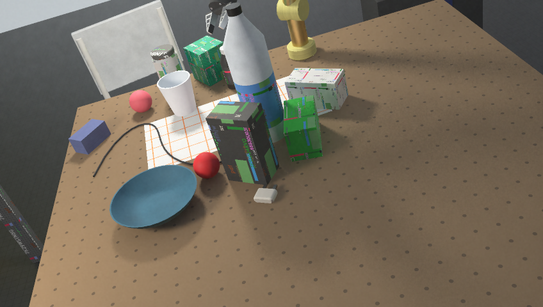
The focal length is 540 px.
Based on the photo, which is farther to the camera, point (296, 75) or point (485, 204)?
point (296, 75)

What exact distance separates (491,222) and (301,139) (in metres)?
0.394

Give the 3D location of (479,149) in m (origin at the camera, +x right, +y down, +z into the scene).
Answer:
(0.398, -0.008, 1.021)

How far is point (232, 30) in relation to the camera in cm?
105.8

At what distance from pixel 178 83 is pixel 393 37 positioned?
1.943 feet

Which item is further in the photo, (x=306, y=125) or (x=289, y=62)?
(x=289, y=62)

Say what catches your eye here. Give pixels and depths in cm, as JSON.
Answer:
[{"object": "box", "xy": [205, 60], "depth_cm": 143.7}, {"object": "charger", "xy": [266, 194], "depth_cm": 104.0}, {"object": "cup", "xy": [178, 93], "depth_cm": 133.4}, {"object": "bottle", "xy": [253, 68], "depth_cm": 108.5}]

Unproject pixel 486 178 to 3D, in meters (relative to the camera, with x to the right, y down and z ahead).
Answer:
(0.384, 0.044, 0.958)

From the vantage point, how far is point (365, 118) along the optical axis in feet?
3.897

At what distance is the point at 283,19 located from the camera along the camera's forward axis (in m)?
1.430

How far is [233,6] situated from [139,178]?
0.415 metres

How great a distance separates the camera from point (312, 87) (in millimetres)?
1229

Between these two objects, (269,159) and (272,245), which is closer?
(272,245)

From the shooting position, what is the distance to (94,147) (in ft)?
4.455

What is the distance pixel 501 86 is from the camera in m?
1.164

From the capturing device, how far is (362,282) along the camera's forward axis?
0.843 meters

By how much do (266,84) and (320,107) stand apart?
0.192 metres

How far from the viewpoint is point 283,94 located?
1351 millimetres
